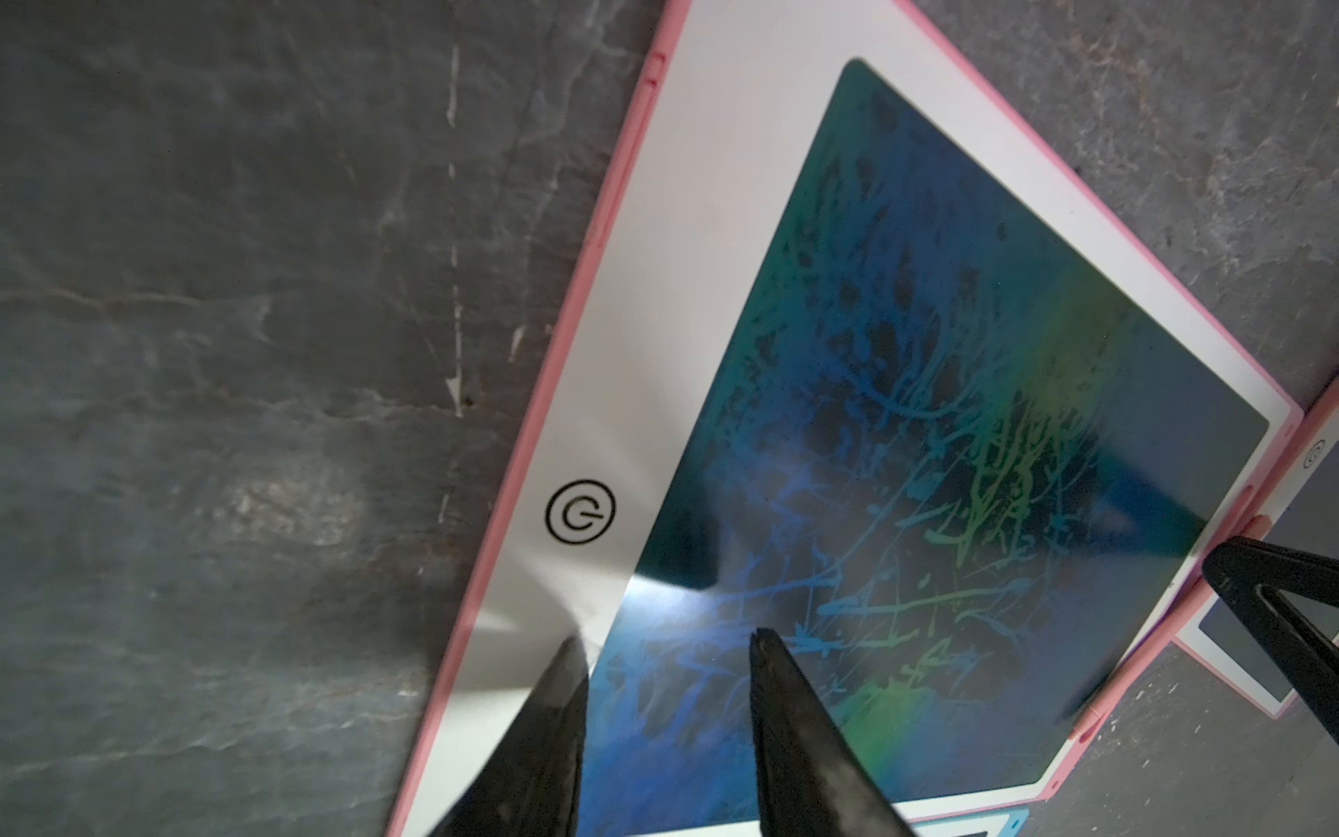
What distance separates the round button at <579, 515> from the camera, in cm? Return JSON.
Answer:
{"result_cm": 8.7}
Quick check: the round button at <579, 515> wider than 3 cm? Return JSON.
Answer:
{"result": false}
